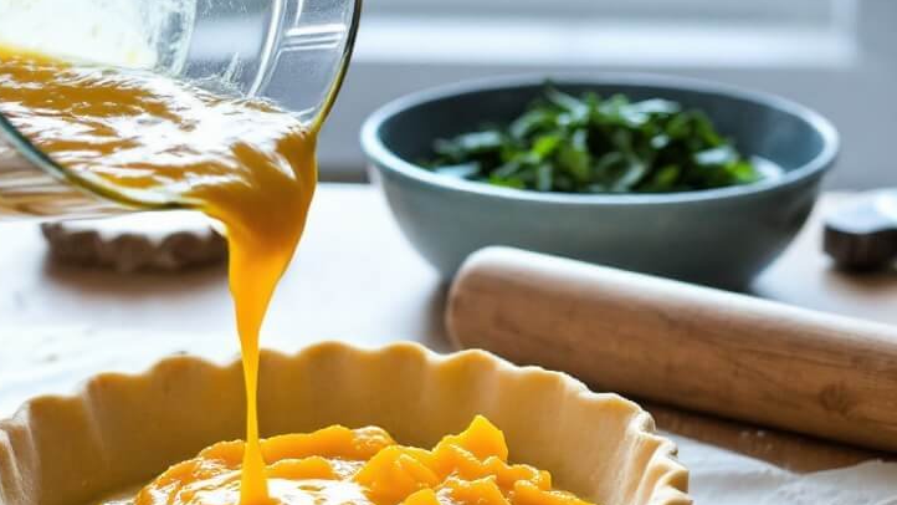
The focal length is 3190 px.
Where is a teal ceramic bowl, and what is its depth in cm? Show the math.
Position in the image: (605, 219)
Opposite edges: (373, 173), (816, 190)
Size in the image = √((816 − 373)² + (190 − 173)²) = 443 px
Real size ≈ 17.8 cm
Depth = focal length × real size / size in the image = 3190 × 17.8 / 443 = 128.2 cm
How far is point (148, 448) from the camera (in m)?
1.14
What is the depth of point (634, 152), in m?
1.34
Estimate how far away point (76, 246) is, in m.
1.41
